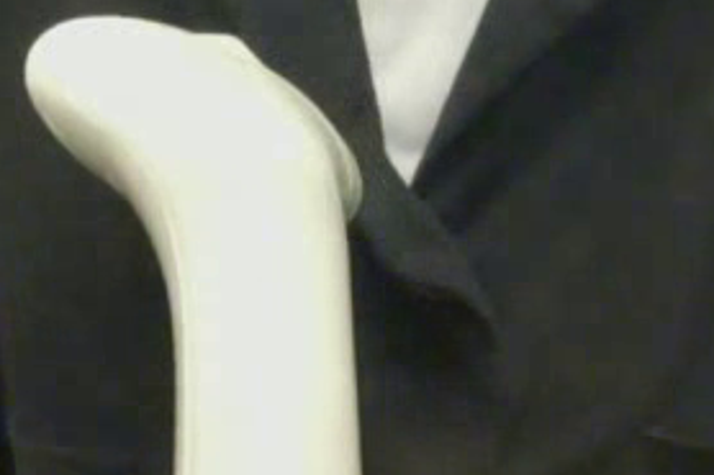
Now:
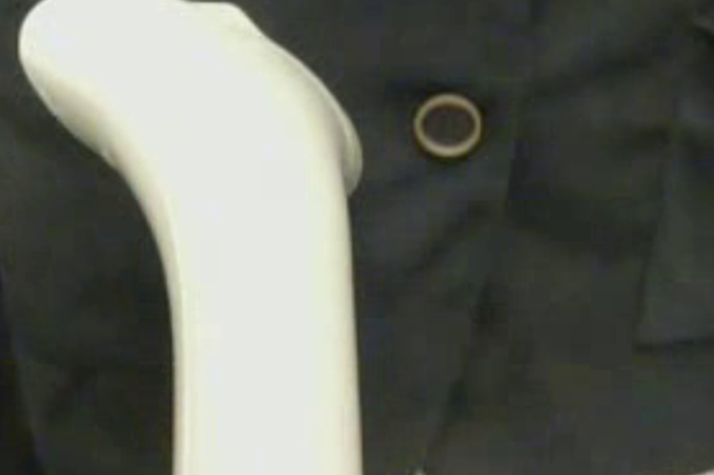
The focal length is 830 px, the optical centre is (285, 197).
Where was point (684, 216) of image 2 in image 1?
out of view
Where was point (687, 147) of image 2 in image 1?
out of view
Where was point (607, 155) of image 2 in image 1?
out of view
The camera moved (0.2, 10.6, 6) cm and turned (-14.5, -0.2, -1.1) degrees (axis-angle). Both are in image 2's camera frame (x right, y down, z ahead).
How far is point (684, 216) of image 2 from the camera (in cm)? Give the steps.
Match in image 1: out of view, so can't triangulate
Estimated depth ≈ 29.2 cm
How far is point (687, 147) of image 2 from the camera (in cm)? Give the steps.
Match in image 1: out of view, so can't triangulate
Estimated depth ≈ 28.2 cm
